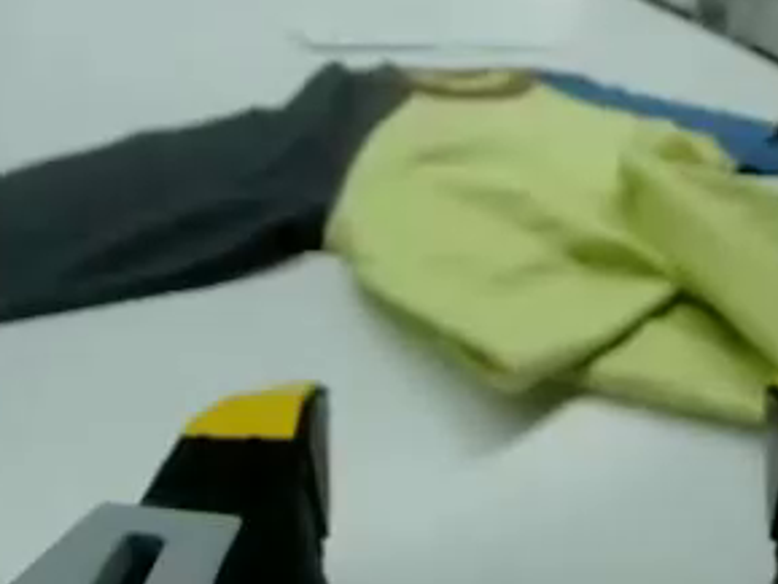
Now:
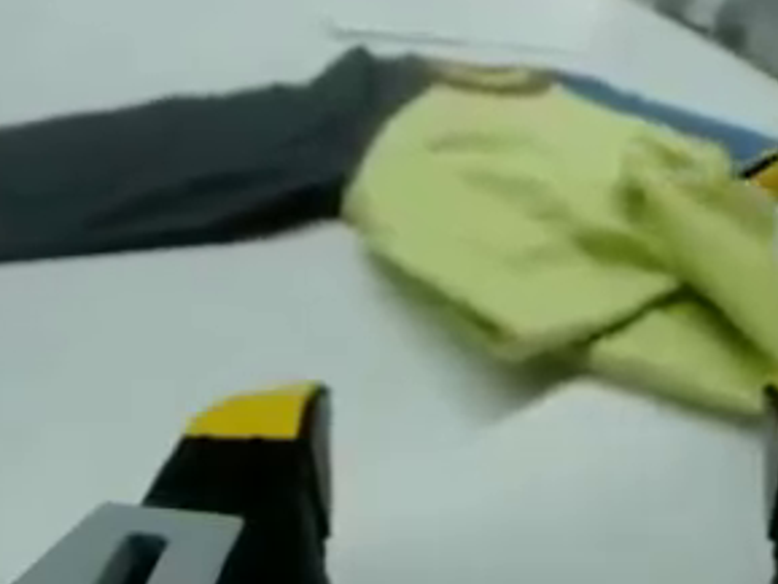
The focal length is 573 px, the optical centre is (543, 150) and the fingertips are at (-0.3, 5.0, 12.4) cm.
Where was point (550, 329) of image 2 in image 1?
[547, 351]
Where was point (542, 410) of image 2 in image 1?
[541, 435]
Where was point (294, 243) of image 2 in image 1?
[280, 280]
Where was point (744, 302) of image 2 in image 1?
[745, 303]
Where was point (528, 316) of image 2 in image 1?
[523, 339]
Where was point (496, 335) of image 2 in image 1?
[491, 364]
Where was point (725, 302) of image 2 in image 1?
[725, 305]
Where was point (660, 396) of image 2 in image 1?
[661, 410]
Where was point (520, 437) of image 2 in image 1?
[518, 462]
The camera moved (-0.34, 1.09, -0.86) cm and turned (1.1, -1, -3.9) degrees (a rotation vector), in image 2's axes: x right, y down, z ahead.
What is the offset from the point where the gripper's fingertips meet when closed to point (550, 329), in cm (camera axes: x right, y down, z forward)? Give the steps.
Match in image 1: (547, 351)
Lens distortion: too large to triangulate
Depth ≈ 20.5 cm
Right of the camera ≈ 0.3 cm
Down from the camera ≈ 6.6 cm
Offset = (right, down, depth) − fingertips = (0.3, 6.6, 20.5) − (-0.3, 5.0, 12.4) = (0.6, 1.6, 8.1) cm
Between the fingers? no
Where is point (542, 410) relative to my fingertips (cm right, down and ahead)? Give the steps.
Match in image 1: (541, 435)
Lens distortion: too large to triangulate
Depth ≈ 19.3 cm
Right of the camera ≈ 0.0 cm
Down from the camera ≈ 9.5 cm
Offset = (right, down, depth) − fingertips = (0.0, 9.5, 19.3) − (-0.3, 5.0, 12.4) = (0.3, 4.5, 6.9) cm
Between the fingers? no
